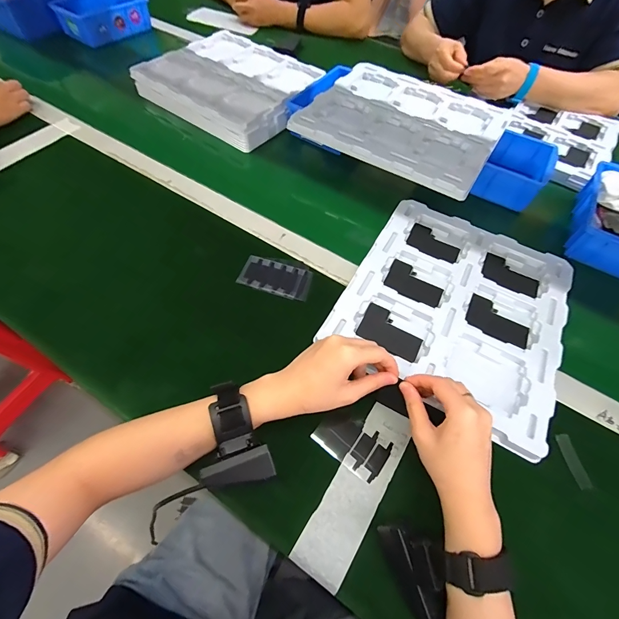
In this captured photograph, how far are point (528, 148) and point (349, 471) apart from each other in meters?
0.638

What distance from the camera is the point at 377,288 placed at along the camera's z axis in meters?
0.450

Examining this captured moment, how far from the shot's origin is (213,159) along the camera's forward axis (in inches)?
25.34

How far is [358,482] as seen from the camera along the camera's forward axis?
0.339m

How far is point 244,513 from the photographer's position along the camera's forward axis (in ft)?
1.058

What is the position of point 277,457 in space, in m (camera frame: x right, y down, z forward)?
(-0.033, 0.154, 0.345)

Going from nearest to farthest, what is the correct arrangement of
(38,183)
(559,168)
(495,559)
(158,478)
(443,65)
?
(495,559) → (158,478) → (38,183) → (559,168) → (443,65)

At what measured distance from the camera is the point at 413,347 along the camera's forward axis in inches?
16.28

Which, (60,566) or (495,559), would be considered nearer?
(495,559)

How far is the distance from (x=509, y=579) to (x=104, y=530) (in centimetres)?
104.8

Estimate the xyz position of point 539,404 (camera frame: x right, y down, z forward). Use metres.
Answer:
(0.261, 0.107, 0.375)

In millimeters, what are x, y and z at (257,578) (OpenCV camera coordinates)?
(-77, 397, 488)

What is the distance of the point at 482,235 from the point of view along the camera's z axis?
20.67 inches

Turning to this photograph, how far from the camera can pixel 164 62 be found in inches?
28.05

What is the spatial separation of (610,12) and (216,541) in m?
1.242

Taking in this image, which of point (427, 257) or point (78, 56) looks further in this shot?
point (78, 56)

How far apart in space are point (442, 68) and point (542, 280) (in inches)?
20.56

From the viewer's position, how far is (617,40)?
0.719 m

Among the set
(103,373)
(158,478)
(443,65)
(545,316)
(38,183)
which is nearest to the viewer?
(158,478)

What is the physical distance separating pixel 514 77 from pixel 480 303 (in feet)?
1.819

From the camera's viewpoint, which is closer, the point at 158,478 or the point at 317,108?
the point at 158,478

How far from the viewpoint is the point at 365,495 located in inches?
13.13

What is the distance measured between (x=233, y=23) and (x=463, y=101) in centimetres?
73.2
